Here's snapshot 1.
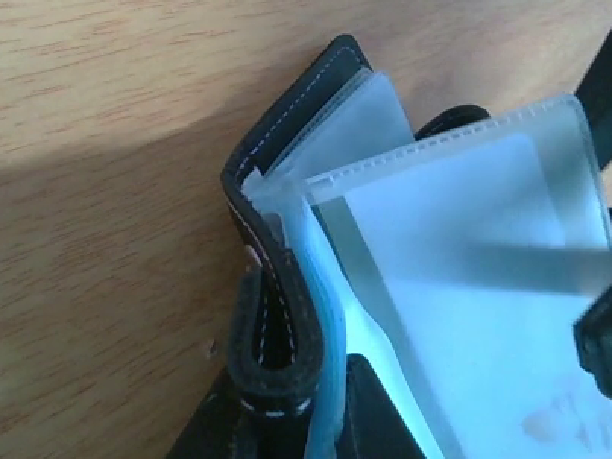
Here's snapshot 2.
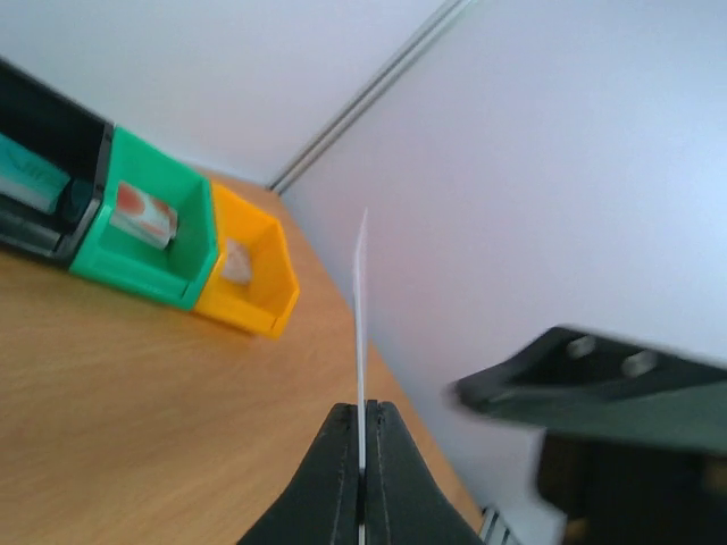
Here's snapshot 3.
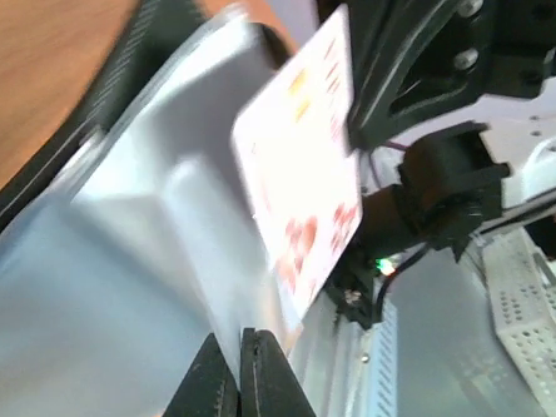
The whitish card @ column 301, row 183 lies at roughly 4.8in from the camera.
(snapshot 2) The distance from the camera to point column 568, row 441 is 6.6in.
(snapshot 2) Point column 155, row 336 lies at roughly 17.4in from the camera.
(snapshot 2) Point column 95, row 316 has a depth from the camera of 16.0in.
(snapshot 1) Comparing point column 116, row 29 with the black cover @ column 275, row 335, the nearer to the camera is the black cover @ column 275, row 335.
